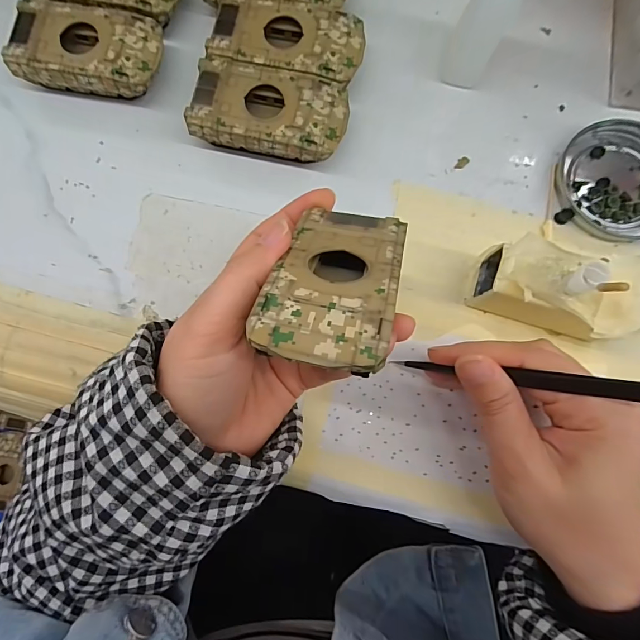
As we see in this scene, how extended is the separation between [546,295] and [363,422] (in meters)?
0.120

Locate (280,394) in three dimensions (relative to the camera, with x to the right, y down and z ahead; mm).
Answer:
(-22, 39, 199)

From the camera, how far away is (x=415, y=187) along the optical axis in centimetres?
28.3

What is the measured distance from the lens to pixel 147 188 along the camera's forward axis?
0.858 ft

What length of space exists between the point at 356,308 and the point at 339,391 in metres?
0.107

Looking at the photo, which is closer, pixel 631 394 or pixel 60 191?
pixel 631 394

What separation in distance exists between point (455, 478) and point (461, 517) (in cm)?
2.3

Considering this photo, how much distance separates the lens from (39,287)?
238 millimetres

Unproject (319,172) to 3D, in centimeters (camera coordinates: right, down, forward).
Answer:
(-0.3, -9.6, 27.8)

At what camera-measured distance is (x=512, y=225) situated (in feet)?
0.930

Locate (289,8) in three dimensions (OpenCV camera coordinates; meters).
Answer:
(-0.023, -0.200, 0.277)

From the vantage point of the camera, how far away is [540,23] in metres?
0.324

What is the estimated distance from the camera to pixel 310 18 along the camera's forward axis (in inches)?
10.83

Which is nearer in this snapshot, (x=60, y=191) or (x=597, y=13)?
(x=60, y=191)

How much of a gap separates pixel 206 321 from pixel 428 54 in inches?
10.30

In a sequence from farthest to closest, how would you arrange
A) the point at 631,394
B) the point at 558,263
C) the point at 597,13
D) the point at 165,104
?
the point at 597,13 → the point at 165,104 → the point at 558,263 → the point at 631,394

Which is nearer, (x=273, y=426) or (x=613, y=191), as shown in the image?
(x=273, y=426)

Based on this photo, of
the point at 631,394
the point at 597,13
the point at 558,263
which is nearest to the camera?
the point at 631,394

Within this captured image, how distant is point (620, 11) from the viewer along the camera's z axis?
0.324 m

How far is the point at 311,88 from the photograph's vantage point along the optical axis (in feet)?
0.866

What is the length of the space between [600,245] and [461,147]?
10.8 cm

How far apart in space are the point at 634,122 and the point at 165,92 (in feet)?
1.024

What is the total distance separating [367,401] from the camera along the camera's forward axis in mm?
245
